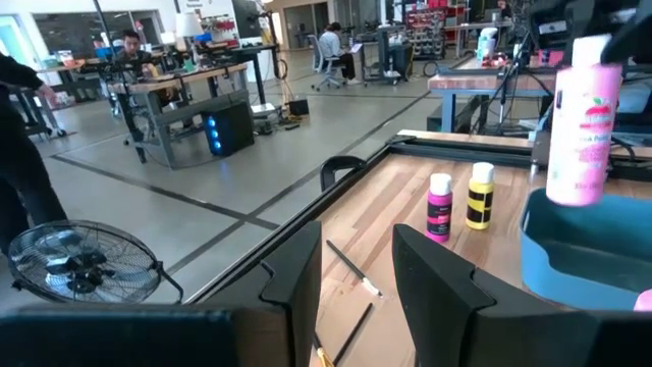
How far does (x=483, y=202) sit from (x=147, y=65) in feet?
11.846

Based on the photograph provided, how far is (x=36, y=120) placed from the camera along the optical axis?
4746 millimetres

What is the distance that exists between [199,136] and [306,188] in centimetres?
217.5

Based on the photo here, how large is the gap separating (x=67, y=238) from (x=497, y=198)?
1.476 m

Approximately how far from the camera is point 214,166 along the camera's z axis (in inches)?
129.16

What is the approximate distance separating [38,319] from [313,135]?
12.858ft

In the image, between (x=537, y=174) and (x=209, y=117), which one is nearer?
(x=537, y=174)

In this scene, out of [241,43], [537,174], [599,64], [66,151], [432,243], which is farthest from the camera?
[66,151]

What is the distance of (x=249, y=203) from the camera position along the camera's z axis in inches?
98.83

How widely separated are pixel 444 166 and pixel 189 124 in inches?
145.80

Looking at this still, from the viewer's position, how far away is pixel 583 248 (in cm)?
42.7

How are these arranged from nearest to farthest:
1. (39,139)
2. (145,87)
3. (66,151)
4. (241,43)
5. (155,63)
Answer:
1. (145,87)
2. (155,63)
3. (241,43)
4. (66,151)
5. (39,139)

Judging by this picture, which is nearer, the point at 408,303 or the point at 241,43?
the point at 408,303

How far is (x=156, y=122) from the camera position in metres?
3.090

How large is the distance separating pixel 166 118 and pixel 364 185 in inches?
119.36

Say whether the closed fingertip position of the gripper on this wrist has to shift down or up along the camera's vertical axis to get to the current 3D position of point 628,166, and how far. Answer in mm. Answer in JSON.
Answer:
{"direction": "up", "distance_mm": 54}

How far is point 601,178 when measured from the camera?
0.327 metres

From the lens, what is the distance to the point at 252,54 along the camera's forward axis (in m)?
3.763

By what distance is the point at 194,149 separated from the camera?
3.775 metres

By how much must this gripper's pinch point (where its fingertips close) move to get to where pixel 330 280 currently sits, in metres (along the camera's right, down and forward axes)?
(-0.007, 0.105, 0.324)

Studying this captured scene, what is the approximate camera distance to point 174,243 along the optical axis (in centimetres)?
209.6

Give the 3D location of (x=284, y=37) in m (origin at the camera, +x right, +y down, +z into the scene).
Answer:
(-0.742, -2.547, 5.616)

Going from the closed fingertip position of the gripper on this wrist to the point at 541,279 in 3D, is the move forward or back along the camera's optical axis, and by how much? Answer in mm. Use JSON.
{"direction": "forward", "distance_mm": 237}

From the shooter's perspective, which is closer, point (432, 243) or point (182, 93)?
point (432, 243)

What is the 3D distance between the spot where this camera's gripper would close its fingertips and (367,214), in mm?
468

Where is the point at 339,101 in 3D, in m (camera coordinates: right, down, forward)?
(0.183, -1.340, 5.217)

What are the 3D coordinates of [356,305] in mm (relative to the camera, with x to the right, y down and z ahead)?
(33, 141, 391)
